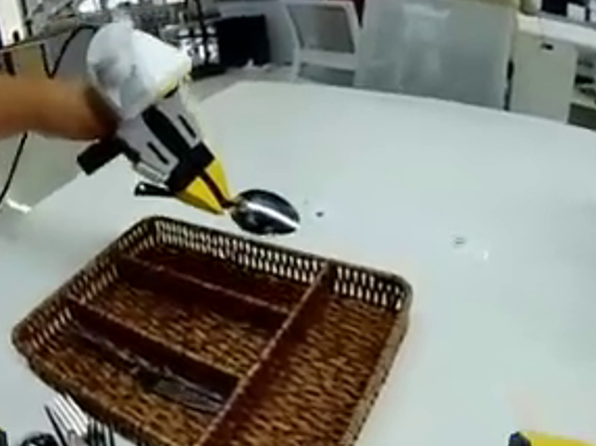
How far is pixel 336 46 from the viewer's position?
2.187m

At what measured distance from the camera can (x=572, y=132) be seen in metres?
0.870

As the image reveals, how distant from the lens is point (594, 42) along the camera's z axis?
7.369 feet

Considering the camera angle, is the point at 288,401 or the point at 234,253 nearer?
the point at 288,401

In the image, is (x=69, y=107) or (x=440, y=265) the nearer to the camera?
(x=69, y=107)

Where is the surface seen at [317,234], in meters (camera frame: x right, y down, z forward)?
(0.027, 0.015, 0.590)

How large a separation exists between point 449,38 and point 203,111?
2.244ft

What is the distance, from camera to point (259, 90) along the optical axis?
1.157 metres

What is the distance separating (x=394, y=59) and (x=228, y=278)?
2.957 ft

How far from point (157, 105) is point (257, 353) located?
0.848 feet

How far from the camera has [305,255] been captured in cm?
47.4

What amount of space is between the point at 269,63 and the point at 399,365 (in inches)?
176.49

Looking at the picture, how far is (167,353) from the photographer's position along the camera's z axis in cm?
38.4

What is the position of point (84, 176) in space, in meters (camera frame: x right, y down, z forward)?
(-0.420, -0.097, 0.794)

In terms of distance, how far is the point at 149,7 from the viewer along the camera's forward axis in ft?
16.181

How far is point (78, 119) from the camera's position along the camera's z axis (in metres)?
0.349

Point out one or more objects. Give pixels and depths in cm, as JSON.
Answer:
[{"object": "spoon", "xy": [263, 209], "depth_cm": 41.2}]

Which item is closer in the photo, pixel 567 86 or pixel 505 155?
pixel 505 155
